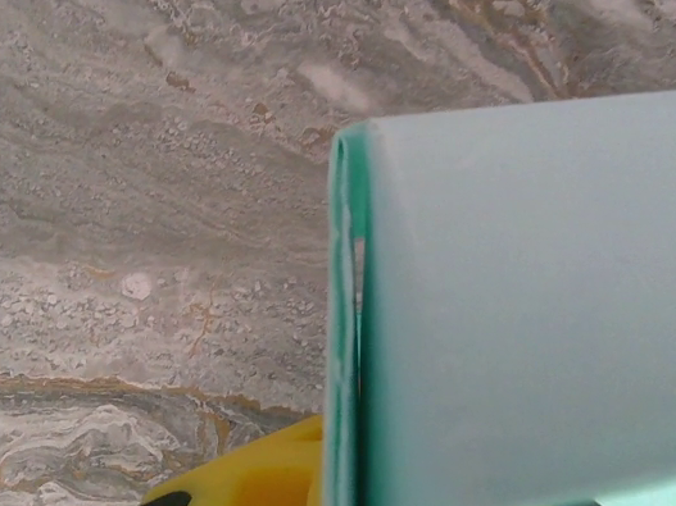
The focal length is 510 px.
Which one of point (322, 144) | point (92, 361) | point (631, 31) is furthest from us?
point (631, 31)

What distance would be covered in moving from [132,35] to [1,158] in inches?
2.69

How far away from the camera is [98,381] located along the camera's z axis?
187mm

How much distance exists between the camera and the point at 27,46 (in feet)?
0.639

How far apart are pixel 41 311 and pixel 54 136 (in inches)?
2.60

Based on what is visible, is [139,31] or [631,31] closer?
[139,31]

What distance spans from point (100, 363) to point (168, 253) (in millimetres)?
47

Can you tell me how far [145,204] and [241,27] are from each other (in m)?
0.084

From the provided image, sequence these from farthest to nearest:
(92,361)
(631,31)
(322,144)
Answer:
(631,31)
(322,144)
(92,361)

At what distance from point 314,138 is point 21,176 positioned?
0.366 feet

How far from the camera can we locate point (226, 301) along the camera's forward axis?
0.198 metres

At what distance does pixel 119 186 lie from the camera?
0.641 feet

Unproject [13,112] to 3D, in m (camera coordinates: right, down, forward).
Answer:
(-0.121, -0.053, 0.191)

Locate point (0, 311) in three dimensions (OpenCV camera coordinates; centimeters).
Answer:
(-12.1, 2.1, 18.4)

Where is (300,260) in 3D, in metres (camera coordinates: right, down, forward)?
(-0.015, 0.003, 0.205)

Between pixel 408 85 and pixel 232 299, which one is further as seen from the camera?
pixel 408 85

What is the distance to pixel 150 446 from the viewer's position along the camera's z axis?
18.8 cm

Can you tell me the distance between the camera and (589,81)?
24.0 cm

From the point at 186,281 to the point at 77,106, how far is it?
3.11 inches

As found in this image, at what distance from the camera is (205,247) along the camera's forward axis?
7.84 inches

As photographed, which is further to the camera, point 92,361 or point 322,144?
point 322,144

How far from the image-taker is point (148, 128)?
200 mm

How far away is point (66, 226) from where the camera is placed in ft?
0.625
